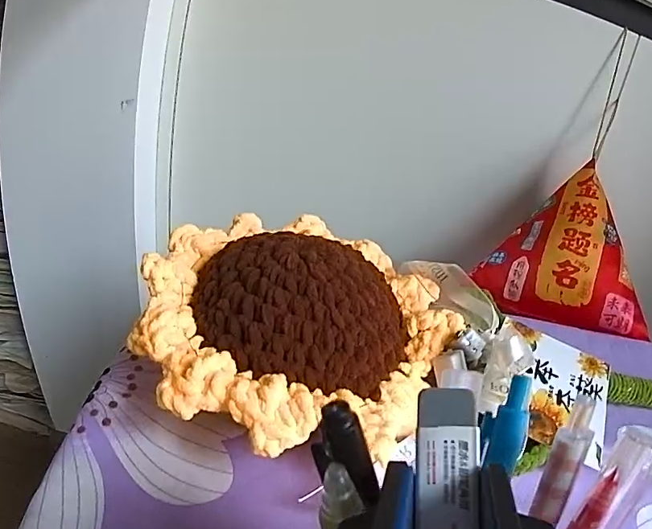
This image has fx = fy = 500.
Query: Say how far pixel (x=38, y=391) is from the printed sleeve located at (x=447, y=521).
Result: About 967 mm, straight-line.
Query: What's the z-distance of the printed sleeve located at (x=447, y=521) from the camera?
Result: I'd estimate 99 mm.
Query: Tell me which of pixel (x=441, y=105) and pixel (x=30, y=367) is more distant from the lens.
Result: The farther one is pixel (x=30, y=367).
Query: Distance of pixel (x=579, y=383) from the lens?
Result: It's 297 mm away.
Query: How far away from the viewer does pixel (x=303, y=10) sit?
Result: Approximately 511 mm.
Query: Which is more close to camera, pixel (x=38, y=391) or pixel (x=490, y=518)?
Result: I'd say pixel (x=490, y=518).
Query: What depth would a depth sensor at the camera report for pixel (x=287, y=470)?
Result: The camera is 250 mm from pixel (x=287, y=470).
